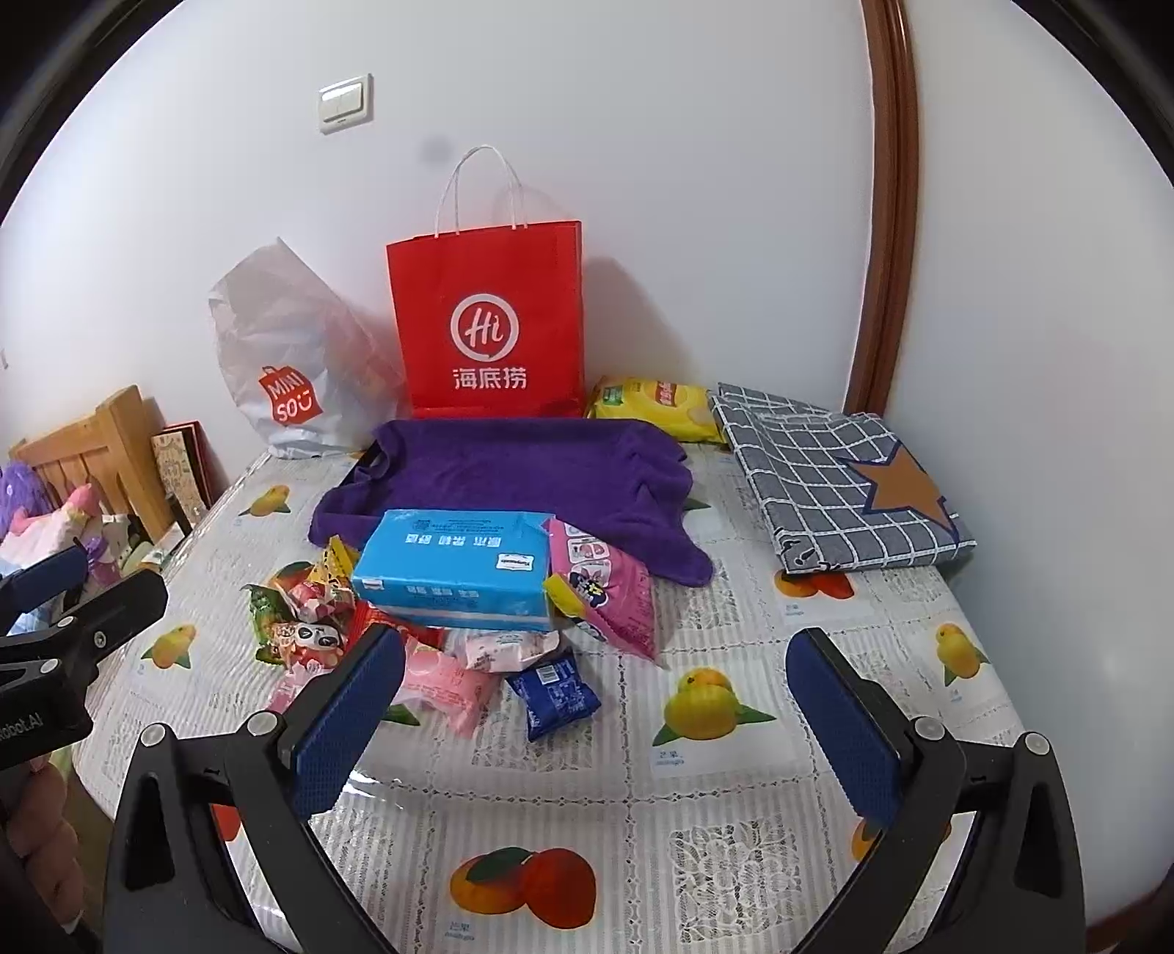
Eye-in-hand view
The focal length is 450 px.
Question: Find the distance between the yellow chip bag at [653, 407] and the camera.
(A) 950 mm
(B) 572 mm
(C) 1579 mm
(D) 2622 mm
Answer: (B)

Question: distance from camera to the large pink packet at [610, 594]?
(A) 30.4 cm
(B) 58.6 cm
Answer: (A)

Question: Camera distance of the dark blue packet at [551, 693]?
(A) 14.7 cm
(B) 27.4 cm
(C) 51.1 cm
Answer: (B)

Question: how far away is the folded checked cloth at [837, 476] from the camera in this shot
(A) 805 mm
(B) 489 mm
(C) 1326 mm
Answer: (B)

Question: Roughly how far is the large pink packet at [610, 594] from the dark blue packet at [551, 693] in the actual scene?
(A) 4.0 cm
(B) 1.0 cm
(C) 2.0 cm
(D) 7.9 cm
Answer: (D)

